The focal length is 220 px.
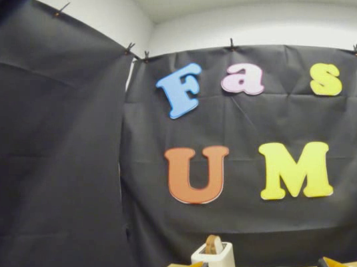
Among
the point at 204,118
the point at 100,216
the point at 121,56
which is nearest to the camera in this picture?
the point at 100,216

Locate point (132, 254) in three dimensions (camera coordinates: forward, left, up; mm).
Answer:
(984, 307, -688)

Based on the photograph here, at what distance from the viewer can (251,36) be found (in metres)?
1.43

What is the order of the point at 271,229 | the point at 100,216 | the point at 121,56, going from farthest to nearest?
1. the point at 121,56
2. the point at 100,216
3. the point at 271,229

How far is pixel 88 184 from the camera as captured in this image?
0.97 m

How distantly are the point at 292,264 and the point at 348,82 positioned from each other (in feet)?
3.85

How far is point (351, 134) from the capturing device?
0.84 meters

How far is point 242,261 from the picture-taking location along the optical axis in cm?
77.6

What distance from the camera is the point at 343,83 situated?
961 millimetres

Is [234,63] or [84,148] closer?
[84,148]

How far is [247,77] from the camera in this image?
1.16 m

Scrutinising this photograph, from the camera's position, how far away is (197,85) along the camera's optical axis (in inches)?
48.93

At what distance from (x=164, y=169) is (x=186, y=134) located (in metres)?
0.23

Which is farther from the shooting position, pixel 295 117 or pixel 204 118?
pixel 204 118

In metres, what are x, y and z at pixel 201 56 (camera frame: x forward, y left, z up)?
(1.345, -0.102, 0.570)

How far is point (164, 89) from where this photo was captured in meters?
1.31

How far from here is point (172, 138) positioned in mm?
1151

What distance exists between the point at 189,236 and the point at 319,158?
29.58 inches

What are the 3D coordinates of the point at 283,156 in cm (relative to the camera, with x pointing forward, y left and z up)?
(91.2, -47.5, -11.5)

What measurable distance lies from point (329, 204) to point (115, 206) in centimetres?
104.8

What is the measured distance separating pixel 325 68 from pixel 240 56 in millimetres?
519

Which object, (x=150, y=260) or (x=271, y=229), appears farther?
(x=150, y=260)

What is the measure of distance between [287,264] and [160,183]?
752 millimetres
